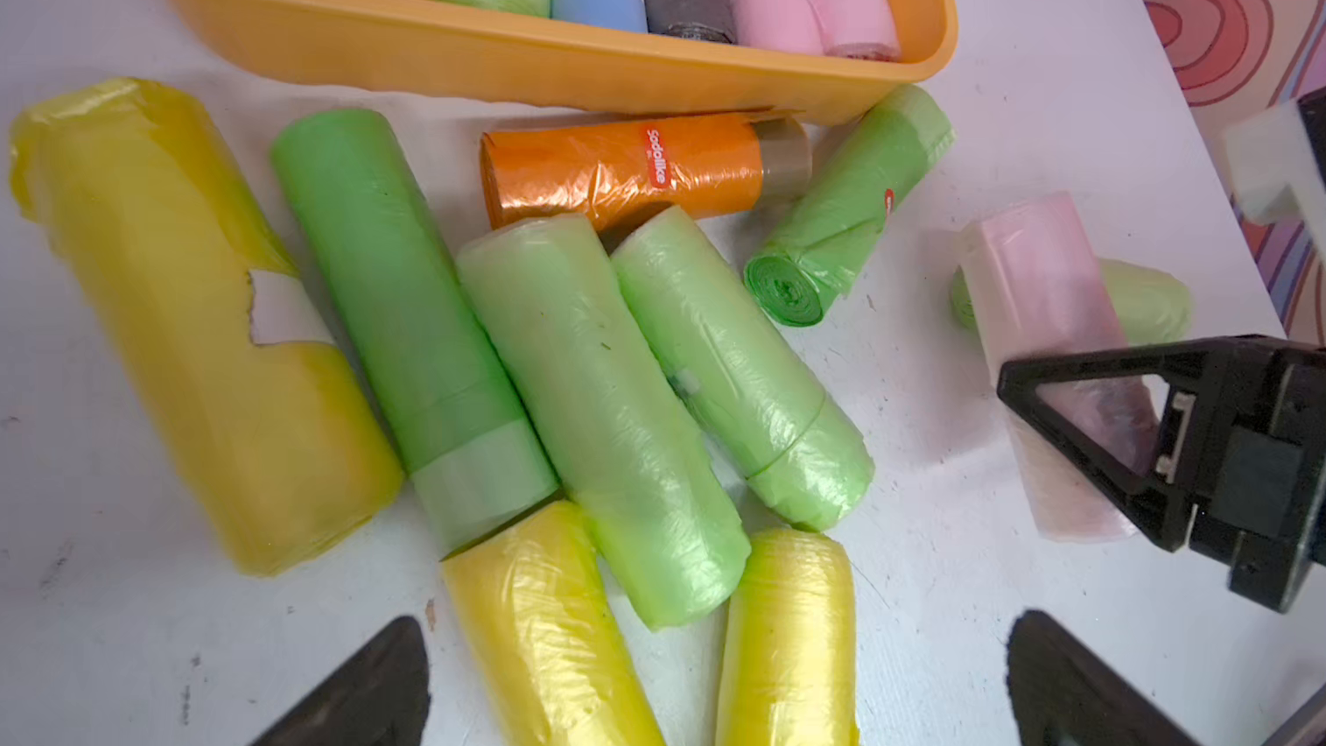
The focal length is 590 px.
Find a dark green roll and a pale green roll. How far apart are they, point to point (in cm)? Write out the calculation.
Dark green roll: at (804, 268), depth ≈ 25.7 cm
Pale green roll: at (740, 377), depth ≈ 23.1 cm
Offset in the image plane ≈ 5.2 cm
Depth offset = 25.7 - 23.1 = 2.6 cm
Distance = sqrt(offset in the image plane^2 + depth offset^2) = sqrt(5.2^2 + 2.6^2) = 5.8 cm
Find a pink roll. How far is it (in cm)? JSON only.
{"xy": [775, 19], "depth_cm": 28.7}
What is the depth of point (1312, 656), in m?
0.39
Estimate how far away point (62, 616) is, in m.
0.17
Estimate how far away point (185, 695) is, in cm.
17.8
